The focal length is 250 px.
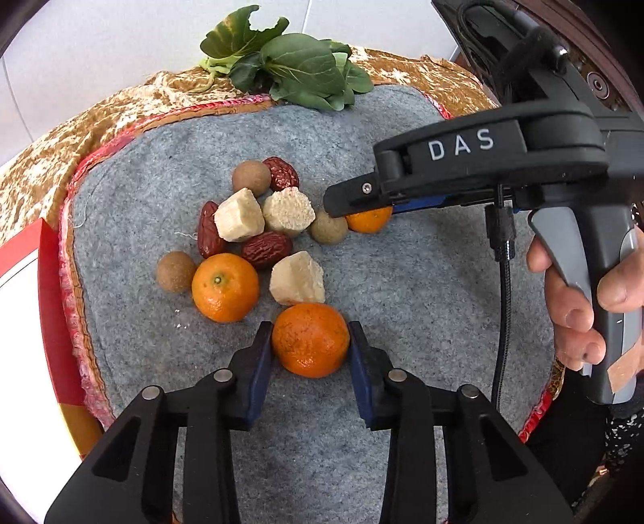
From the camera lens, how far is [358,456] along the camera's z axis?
0.315 ft

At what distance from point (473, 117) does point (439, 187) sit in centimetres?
2.5

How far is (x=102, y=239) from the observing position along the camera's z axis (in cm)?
10.9

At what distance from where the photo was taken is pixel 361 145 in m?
0.183

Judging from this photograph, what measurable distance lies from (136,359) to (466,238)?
0.223m

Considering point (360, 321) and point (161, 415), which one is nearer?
point (161, 415)

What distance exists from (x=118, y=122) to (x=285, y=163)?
15.9 cm

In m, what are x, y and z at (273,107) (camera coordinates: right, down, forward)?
(-0.031, -0.134, 0.182)

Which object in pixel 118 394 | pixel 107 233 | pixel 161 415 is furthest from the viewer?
pixel 107 233

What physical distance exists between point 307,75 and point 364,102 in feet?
0.314

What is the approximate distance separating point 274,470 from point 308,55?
0.787 ft

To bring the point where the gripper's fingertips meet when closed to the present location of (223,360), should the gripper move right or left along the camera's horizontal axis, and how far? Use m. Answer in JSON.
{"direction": "left", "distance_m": 0.042}

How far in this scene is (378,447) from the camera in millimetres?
99

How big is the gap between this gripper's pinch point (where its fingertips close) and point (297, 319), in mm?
27

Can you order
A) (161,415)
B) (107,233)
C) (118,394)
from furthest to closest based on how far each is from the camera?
(107,233)
(118,394)
(161,415)

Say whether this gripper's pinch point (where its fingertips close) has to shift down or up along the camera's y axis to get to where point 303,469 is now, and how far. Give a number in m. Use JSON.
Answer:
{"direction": "down", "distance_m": 0.064}

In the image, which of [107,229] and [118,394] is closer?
[118,394]

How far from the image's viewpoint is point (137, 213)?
124 millimetres

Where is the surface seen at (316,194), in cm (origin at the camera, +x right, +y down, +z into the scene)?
(0.5, -4.7, 16.2)

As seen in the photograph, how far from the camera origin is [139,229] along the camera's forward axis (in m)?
0.122

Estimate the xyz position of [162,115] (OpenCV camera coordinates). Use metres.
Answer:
(-0.118, -0.118, 0.146)

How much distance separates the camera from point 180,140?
0.143m

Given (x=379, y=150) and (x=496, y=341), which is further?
(x=496, y=341)

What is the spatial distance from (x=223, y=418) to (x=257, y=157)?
15.5 cm

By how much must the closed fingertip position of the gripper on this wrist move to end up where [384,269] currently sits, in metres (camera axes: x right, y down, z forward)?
(0.044, -0.031, 0.012)

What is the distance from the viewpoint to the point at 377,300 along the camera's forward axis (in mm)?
133

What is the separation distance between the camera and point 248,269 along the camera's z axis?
116 mm
